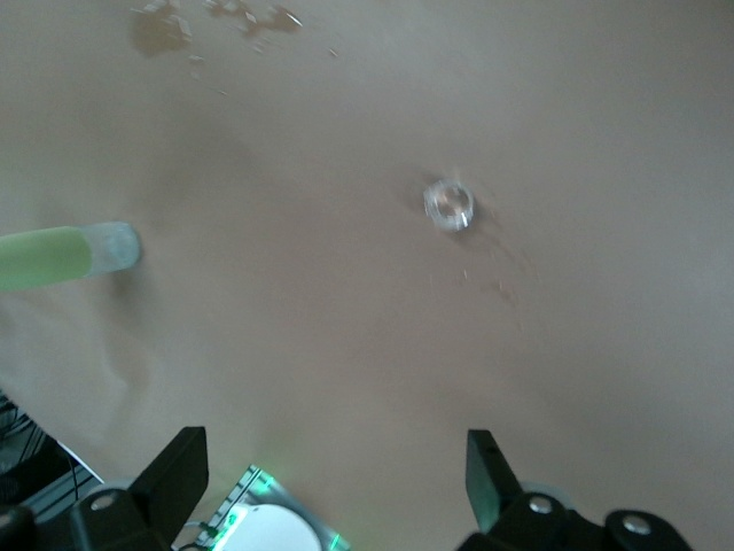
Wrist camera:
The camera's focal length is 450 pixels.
<question>Estimate the distance between the camera and point (391,248). Reply in plain English.</question>
<answer>Approximately 54.6 cm.</answer>
<question>Checking: how far is point (413,101) from point (700,66)? Reply in plain English.</question>
<answer>That's roughly 27.7 cm.</answer>
<question>Point (700,66) — depth? Reply in plain English.</question>
<answer>Maybe 41.7 cm.</answer>
<question>the depth at point (47,310)? Reply in plain English.</question>
<answer>The camera is 75.4 cm from point (47,310).</answer>
<question>Need to know how much deeper point (37,506) is than point (413,101). Reply in plain English.</question>
<answer>84.9 cm behind.</answer>
